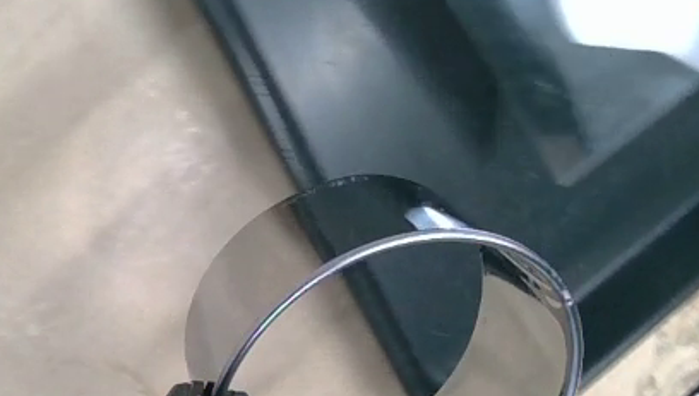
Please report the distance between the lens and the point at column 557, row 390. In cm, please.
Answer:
Roughly 15.8 cm from the viewpoint.
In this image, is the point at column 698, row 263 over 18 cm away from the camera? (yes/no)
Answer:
yes
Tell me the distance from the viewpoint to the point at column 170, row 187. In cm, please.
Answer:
It's about 20.6 cm away.
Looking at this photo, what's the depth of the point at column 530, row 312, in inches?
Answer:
I'd estimate 6.3 in.
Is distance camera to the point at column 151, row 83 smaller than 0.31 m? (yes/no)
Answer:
yes
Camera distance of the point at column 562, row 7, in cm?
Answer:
The depth is 20.1 cm.
